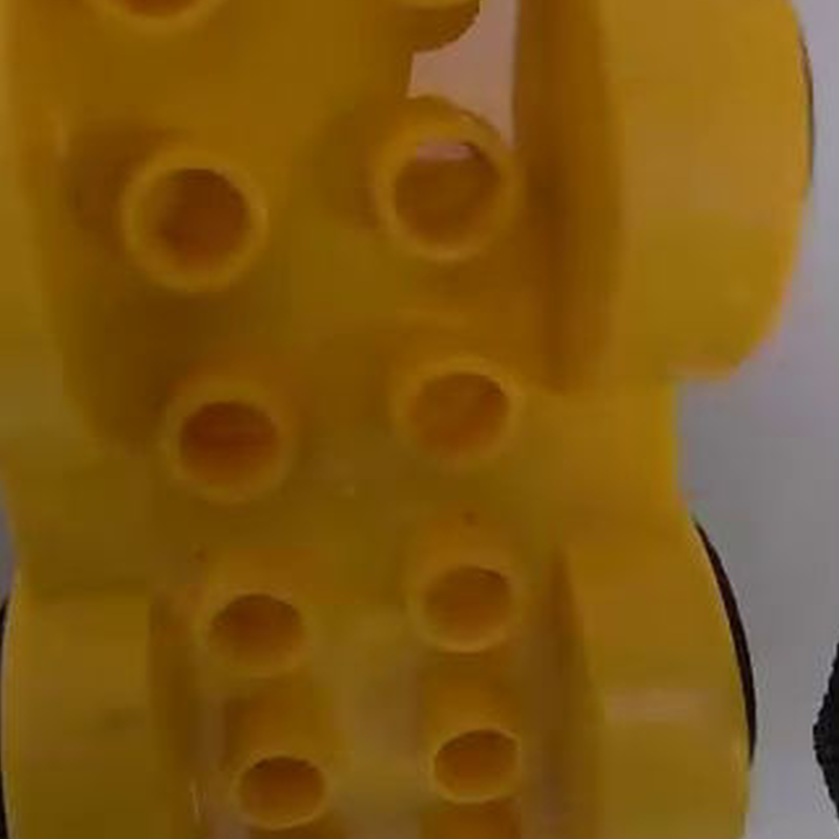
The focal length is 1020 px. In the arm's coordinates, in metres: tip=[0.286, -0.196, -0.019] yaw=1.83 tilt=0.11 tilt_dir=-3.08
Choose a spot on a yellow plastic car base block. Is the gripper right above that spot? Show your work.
Yellow plastic car base block: at (308, 340)
Spot straight below the gripper: (340, 691)
Gap right in the picture ≈ -0.002 m
Gap up in the picture ≈ 0.040 m
Picture right, in the arm's axes = (cos(yaw), sin(yaw)) = (cos(1.83), sin(1.83)) = (-0.256, 0.967)
Picture up, in the arm's axes = (-sin(yaw), cos(yaw)) = (-0.967, -0.256)
Move = gap right × picture right + gap up × picture up = -0.002 × (-0.256, 0.967) + 0.040 × (-0.967, -0.256) = (-0.038, -0.012) m
Goal = tip + move = (0.286, -0.196) + (-0.038, -0.012) = (0.248, -0.208) m
Distance to move = √((-0.038)² + (-0.012)²) = 0.040 m
Lined up (within 0.02 m)? 0.040 ≥ 0.02, so no
